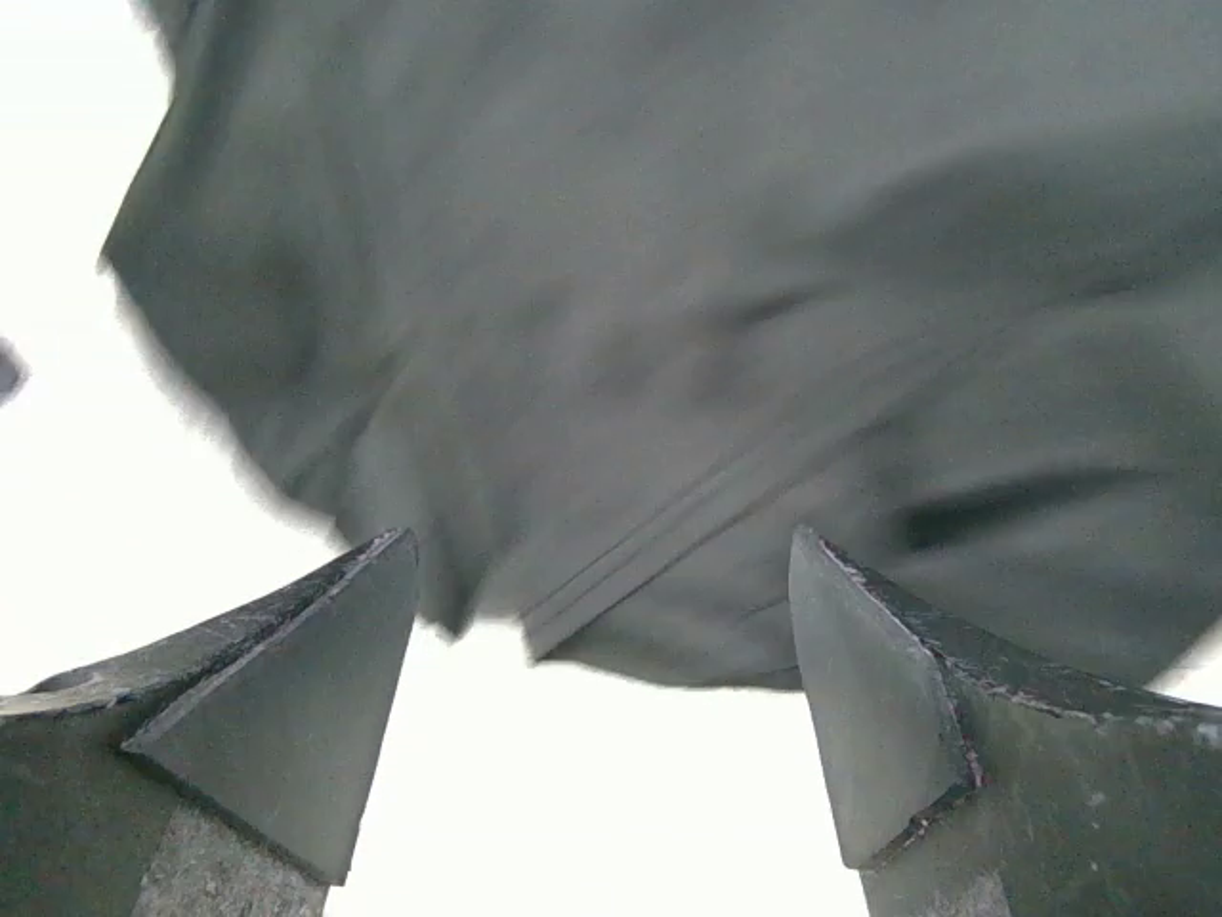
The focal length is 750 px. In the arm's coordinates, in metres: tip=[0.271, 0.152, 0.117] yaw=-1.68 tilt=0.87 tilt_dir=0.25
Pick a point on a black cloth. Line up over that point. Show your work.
Black cloth: at (600, 295)
Where the gripper would land: (741, 486)
Error right in the image ≈ -0.050 m
Error up in the image ≈ 0.065 m
Image right, in the arm's axes = (cos(yaw), sin(yaw)) = (cos(-1.68), sin(-1.68)) = (-0.109, -0.994)
Image up, in the arm's axes = (-sin(yaw), cos(yaw)) = (0.994, -0.109)
Move = error right × image right + error up × image up = -0.050 × (-0.109, -0.994) + 0.065 × (0.994, -0.109) = (0.070, 0.043) m
Goal = tip + move = (0.271, 0.152) + (0.070, 0.043) = (0.341, 0.195) m
Distance to move = √(0.070² + 0.043²) = 0.082 m
Lined up before the move (within 0.02 m)? 0.082 ≥ 0.02, so no
